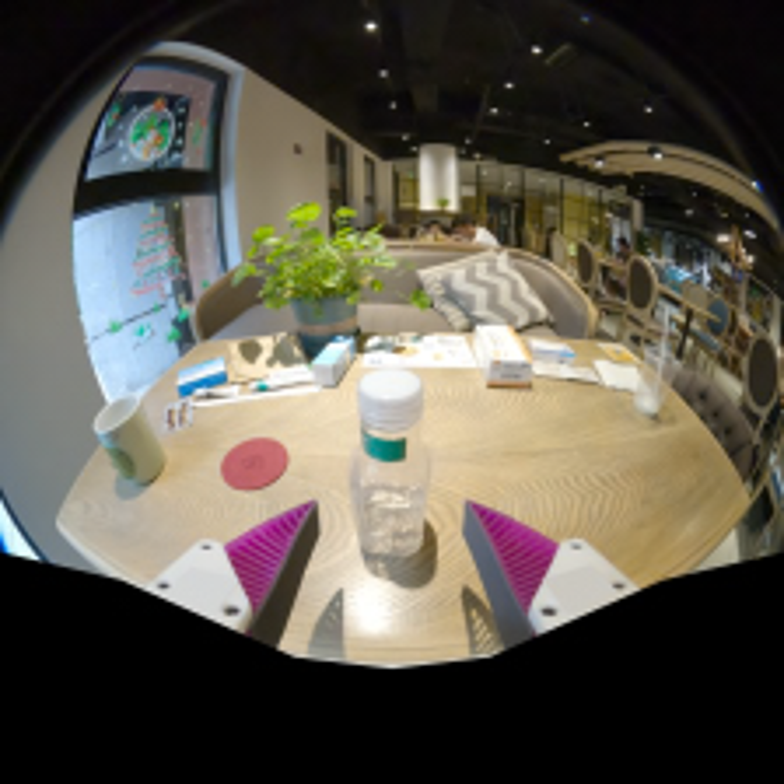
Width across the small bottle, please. ~2.0 inches
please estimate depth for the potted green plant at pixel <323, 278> ~19.3 inches
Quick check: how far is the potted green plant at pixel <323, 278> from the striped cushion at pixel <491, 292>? ~37.4 inches
